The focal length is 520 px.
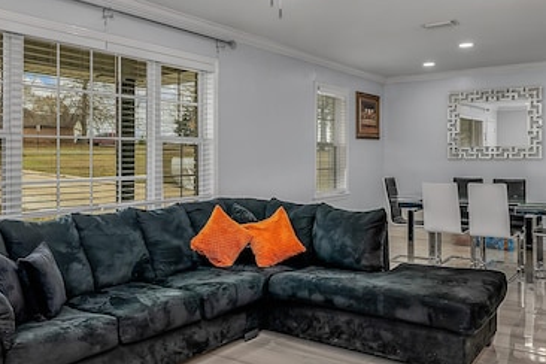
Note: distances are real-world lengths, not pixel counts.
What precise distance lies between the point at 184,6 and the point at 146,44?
17.6 inches

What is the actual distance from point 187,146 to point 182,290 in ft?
6.21

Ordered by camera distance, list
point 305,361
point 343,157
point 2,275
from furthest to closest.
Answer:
point 343,157 > point 305,361 > point 2,275

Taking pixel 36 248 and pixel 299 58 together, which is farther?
pixel 299 58

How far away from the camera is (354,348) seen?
11.2ft

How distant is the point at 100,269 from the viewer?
337 cm

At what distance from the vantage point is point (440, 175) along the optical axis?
7.85 metres

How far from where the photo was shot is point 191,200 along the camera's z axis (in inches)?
191

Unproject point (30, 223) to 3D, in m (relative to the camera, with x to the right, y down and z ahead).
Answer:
(-1.52, 0.26, 3.22)

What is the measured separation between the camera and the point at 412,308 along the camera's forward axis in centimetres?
315

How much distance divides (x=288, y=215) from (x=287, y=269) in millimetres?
617

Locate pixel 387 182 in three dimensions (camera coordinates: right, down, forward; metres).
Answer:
(1.51, 0.00, 6.93)

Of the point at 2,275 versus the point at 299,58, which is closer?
the point at 2,275

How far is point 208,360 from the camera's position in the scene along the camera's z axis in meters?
3.37

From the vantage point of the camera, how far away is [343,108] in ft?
23.9

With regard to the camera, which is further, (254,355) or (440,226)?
(440,226)

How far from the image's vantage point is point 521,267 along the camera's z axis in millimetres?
5507

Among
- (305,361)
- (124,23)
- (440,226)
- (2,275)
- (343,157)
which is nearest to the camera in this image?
(2,275)

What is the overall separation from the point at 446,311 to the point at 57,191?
2751mm

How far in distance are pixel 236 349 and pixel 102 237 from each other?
118 cm

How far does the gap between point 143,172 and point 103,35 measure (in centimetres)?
119

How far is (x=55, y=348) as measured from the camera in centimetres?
247

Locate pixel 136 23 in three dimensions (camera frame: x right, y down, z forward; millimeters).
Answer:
(-1139, -1324, 4234)
